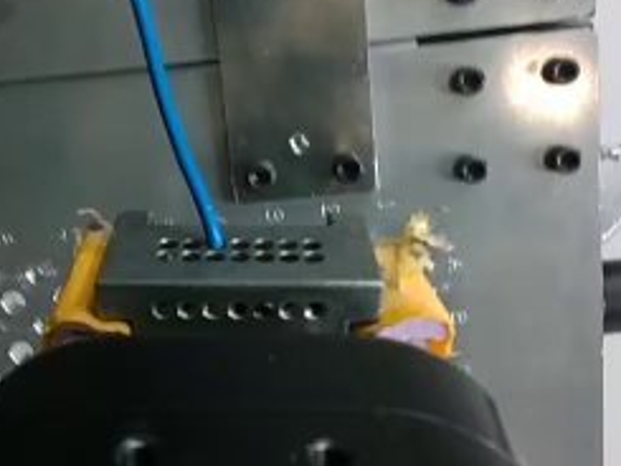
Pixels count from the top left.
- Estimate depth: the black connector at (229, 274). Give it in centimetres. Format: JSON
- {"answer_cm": 11.4}
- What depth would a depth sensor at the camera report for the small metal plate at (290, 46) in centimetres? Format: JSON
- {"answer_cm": 25.6}
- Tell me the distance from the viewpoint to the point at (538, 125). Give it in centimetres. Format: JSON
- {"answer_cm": 26.9}
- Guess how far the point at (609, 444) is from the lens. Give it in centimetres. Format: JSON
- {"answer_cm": 33.2}
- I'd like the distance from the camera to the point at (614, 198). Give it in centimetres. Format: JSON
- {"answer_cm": 29.1}
